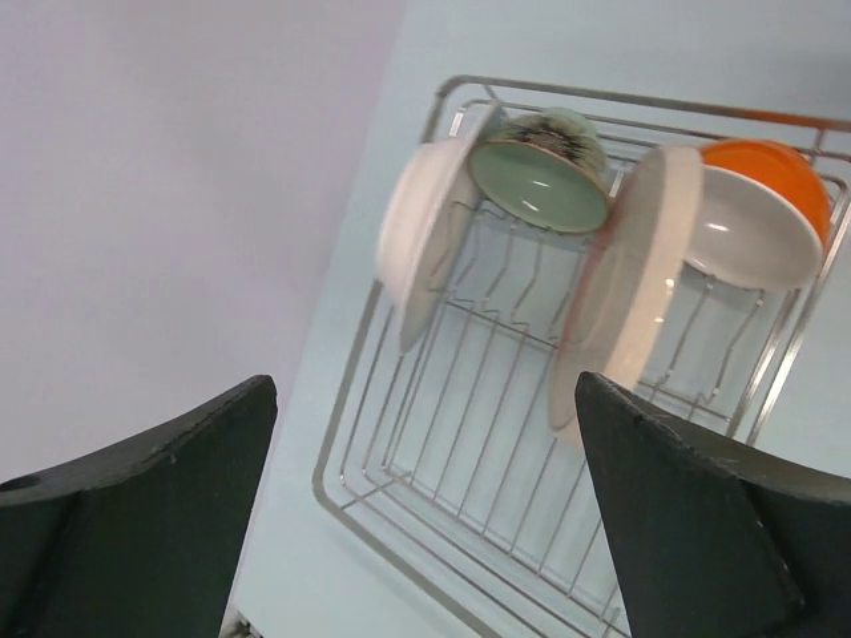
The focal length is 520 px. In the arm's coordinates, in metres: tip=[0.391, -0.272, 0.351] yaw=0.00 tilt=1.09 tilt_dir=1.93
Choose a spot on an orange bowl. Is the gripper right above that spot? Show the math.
Orange bowl: at (750, 219)
Going straight down, the gripper lands at: (656, 377)
Error right in the picture ~ 0.076 m
Error up in the picture ~ 0.095 m
Picture right, in the arm's axes = (cos(yaw), sin(yaw)) = (cos(0.00), sin(0.00)) = (1.000, 0.000)
Picture up, in the arm's axes = (-sin(yaw), cos(yaw)) = (0.000, 1.000)
Move = error right * picture right + error up * picture up = 0.076 * (1.000, 0.000) + 0.095 * (0.000, 1.000) = (0.076, 0.095) m
New position = tip + move = (0.391, -0.272) + (0.076, 0.095) = (0.467, -0.177) m
Length of the move = sqrt(0.076**2 + 0.095**2) = 0.122 m
Lined up (within 0.02 m)? 0.122 >= 0.02, so no
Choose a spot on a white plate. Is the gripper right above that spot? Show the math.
White plate: at (416, 239)
Going straight down, the gripper lands at: (656, 377)
Error right in the picture ~ -0.107 m
Error up in the picture ~ 0.090 m
Picture right, in the arm's axes = (cos(yaw), sin(yaw)) = (cos(0.00), sin(0.00)) = (1.000, 0.000)
Picture up, in the arm's axes = (-sin(yaw), cos(yaw)) = (0.000, 1.000)
Move = error right * picture right + error up * picture up = -0.107 * (1.000, 0.000) + 0.090 * (0.000, 1.000) = (-0.107, 0.090) m
New position = tip + move = (0.391, -0.272) + (-0.107, 0.090) = (0.284, -0.182) m
Length of the move = sqrt((-0.107)**2 + 0.090**2) = 0.140 m
Lined up (within 0.02 m)? 0.140 >= 0.02, so no
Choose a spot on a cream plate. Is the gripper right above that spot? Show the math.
Cream plate: at (625, 285)
Going straight down, the gripper lands at: (656, 377)
Error right in the picture ~ 0.018 m (as if seen from straight overhead; perspective puts the point's pixel left of the landing spot)
Error up in the picture ~ 0.050 m
Picture right, in the arm's axes = (cos(yaw), sin(yaw)) = (cos(0.00), sin(0.00)) = (1.000, 0.000)
Picture up, in the arm's axes = (-sin(yaw), cos(yaw)) = (0.000, 1.000)
Move = error right * picture right + error up * picture up = 0.018 * (1.000, 0.000) + 0.050 * (0.000, 1.000) = (0.018, 0.050) m
New position = tip + move = (0.391, -0.272) + (0.018, 0.050) = (0.409, -0.222) m
Length of the move = sqrt(0.018**2 + 0.050**2) = 0.053 m
Lined up (within 0.02 m)? 0.053 >= 0.02, so no
